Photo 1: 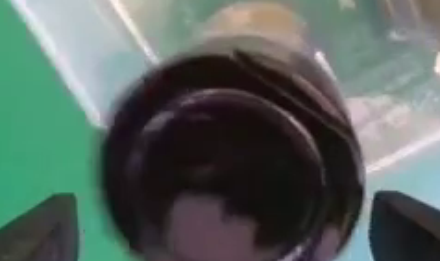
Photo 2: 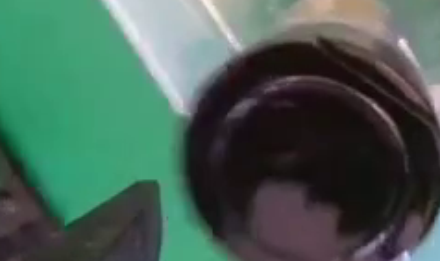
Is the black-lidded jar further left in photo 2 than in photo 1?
No.
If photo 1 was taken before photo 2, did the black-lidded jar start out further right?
No.
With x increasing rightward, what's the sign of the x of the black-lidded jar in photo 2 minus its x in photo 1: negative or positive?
Positive.
